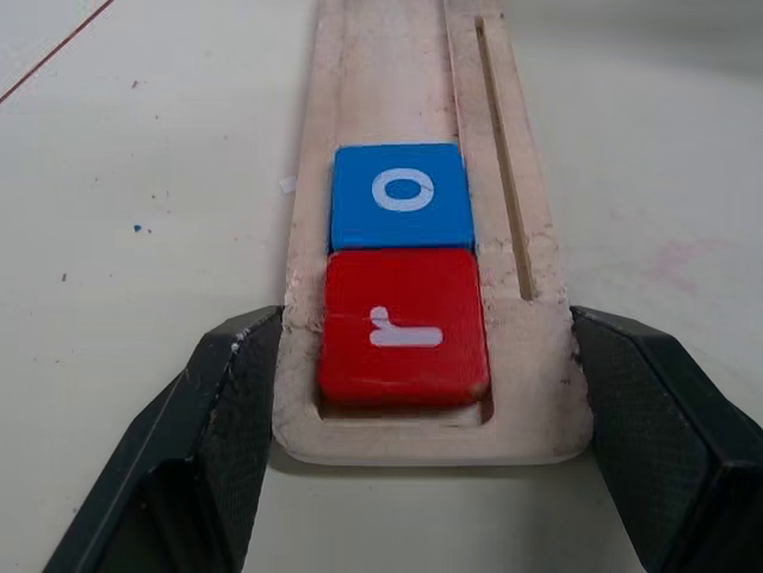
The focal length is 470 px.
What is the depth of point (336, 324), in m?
0.086
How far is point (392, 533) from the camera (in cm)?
8.0
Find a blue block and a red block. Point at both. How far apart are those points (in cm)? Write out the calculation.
Blue block: pixel (401, 196), depth ≈ 10.1 cm
Red block: pixel (403, 331), depth ≈ 8.4 cm
Offset across the image ≈ 2.7 cm
Depth offset = 10.1 - 8.4 = 1.7 cm
Straight-line distance = sqrt(offset across the image^2 + depth offset^2) = sqrt(2.7^2 + 1.7^2) = 3.2 cm
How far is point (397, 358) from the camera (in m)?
0.081
